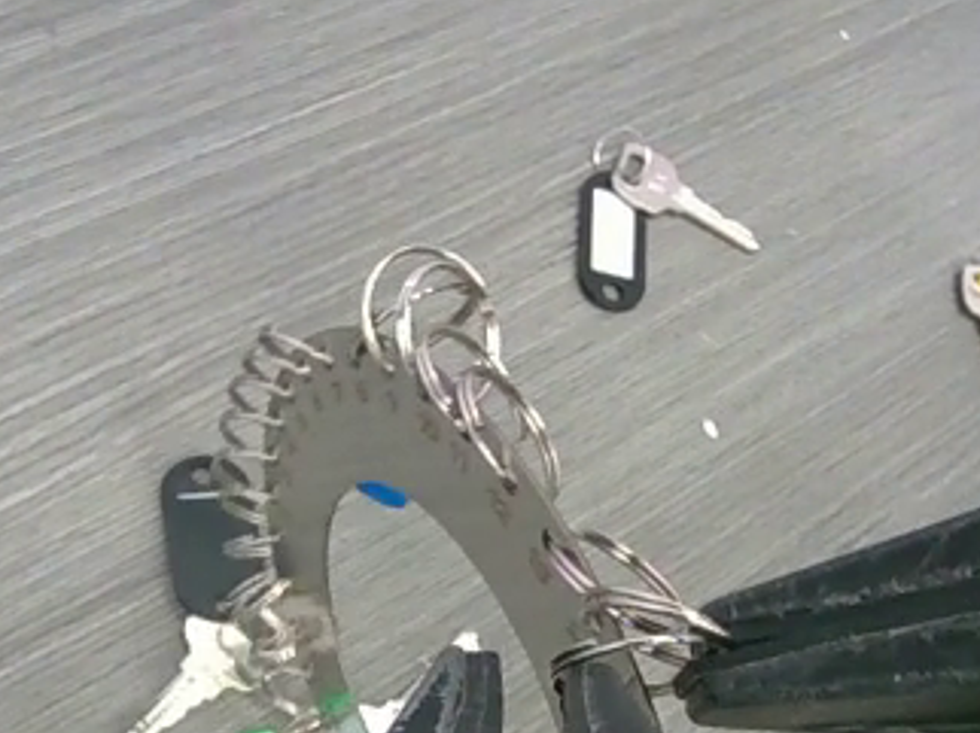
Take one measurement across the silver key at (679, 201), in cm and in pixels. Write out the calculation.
Actual size ~ 5.1 cm
Edges: (619, 161), (753, 251)
Size in pixels = sqrt((753 - 619)**2 + (251 - 161)**2) = 161 px
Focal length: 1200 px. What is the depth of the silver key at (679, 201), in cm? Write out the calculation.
Depth = focal length * actual size / size in pixels = 1200 * 5.1 / 161 = 38.0 cm
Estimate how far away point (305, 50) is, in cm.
35.5
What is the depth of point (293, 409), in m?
0.206
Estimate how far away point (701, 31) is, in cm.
40.6
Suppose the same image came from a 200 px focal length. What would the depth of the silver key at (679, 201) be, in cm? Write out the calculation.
Depth = focal length * actual size / size in pixels = 200 * 5.1 / 161 = 6.3 cm
